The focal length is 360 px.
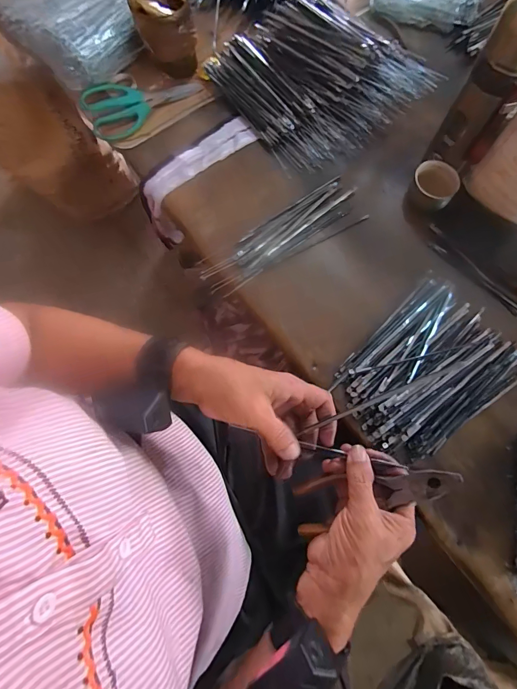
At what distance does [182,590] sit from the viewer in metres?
0.319

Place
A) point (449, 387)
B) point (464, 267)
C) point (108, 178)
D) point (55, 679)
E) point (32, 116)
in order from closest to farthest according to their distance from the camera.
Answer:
1. point (55, 679)
2. point (449, 387)
3. point (464, 267)
4. point (32, 116)
5. point (108, 178)

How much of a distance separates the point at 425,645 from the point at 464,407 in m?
0.334

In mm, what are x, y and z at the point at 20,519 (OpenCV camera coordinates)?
(-123, 88, 221)

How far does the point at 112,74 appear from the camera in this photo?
566 mm

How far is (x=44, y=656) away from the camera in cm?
20.1

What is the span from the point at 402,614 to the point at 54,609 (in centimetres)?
55.7

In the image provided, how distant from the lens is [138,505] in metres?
0.310

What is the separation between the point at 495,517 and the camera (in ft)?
1.383

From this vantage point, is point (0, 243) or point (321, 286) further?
point (0, 243)

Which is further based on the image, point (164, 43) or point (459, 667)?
point (164, 43)

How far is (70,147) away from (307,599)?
110.4 cm

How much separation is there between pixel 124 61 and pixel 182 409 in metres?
0.585

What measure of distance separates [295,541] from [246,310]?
64.3cm

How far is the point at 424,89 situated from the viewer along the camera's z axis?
50.1 centimetres

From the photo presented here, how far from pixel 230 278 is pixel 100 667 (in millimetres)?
382

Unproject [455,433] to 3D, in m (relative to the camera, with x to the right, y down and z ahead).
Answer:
(0.252, 0.105, 0.436)

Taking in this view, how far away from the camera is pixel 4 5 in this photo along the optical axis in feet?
1.717

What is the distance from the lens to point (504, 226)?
510mm

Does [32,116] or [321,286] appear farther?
[32,116]

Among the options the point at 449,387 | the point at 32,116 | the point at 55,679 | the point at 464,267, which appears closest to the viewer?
the point at 55,679

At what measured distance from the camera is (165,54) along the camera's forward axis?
53.1 cm

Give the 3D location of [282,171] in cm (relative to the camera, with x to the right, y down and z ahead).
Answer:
(4.1, -27.5, 52.0)
